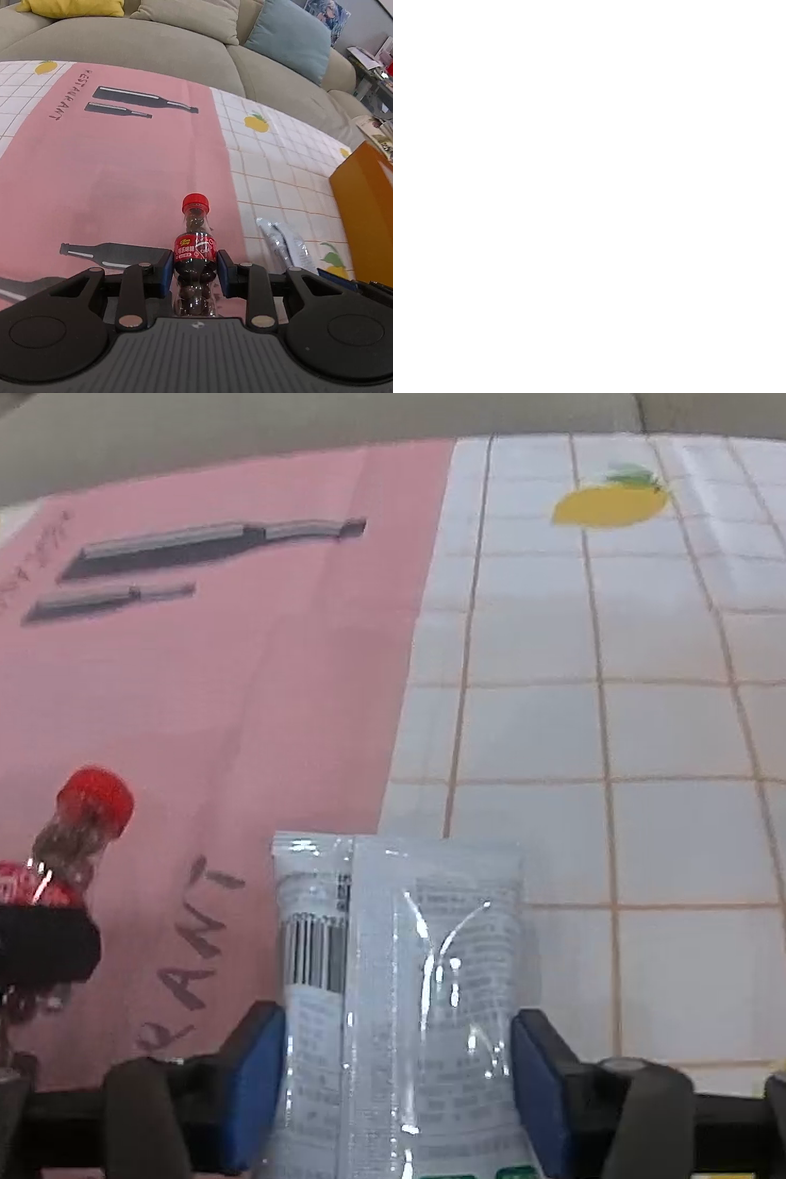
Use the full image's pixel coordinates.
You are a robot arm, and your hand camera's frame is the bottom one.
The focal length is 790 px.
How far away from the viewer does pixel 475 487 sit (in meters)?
0.41

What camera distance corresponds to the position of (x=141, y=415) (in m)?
0.59

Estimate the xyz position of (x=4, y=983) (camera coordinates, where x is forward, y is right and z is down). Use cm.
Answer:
(13.6, -7.4, 3.6)

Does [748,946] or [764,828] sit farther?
[764,828]

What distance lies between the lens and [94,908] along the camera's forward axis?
238 millimetres

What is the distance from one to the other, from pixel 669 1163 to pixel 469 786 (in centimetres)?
18.8

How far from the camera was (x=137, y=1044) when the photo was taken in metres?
0.20

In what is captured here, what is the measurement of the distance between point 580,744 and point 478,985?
13.2 cm

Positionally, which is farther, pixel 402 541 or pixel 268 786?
pixel 402 541

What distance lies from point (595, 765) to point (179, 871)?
136 mm

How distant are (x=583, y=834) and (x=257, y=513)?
0.931 ft

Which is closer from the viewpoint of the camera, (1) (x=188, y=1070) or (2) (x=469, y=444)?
(1) (x=188, y=1070)

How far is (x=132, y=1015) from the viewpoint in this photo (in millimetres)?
209

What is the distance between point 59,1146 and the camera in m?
0.08

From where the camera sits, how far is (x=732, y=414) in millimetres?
470

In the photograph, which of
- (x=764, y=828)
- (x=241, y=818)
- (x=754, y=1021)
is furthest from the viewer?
(x=241, y=818)

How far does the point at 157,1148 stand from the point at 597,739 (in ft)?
0.70

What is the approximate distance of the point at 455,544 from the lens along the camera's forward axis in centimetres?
35.9

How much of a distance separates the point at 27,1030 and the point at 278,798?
109 mm

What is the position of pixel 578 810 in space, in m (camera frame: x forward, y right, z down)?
(0.238, 0.056, 0.007)

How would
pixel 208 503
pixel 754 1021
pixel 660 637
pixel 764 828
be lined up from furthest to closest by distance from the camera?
pixel 208 503
pixel 660 637
pixel 764 828
pixel 754 1021

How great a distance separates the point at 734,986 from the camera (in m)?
0.19

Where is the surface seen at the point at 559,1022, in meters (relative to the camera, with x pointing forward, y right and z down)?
(0.190, 0.041, 0.059)
